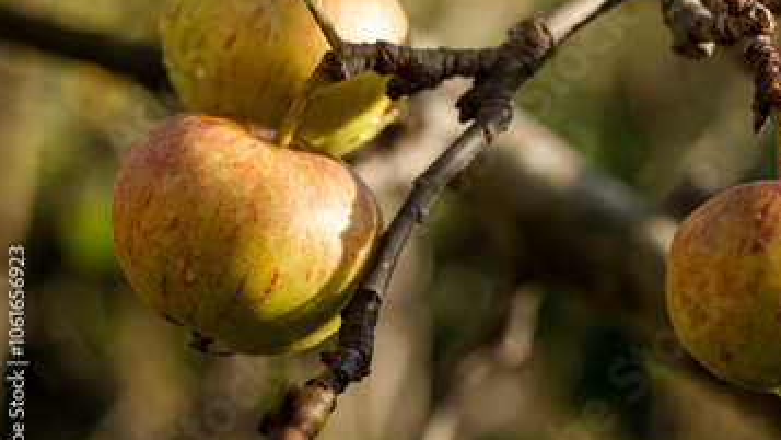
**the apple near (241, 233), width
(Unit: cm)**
I'd put it at 5.8 centimetres.

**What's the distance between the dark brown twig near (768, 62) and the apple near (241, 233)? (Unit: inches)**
Estimated: 4.7 inches.

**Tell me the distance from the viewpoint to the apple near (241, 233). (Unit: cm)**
Estimated at 34.2 centimetres.

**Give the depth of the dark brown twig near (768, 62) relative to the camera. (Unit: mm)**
Roughly 324 millimetres from the viewpoint.

